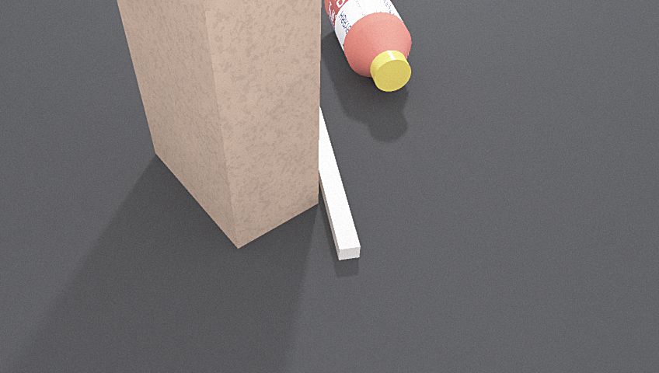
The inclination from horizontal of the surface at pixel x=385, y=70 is 90 deg.
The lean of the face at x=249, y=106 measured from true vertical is 0 deg.
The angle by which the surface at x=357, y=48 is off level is 72 deg.
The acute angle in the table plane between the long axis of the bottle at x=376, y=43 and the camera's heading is 14 deg.
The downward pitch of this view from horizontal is 46 deg.
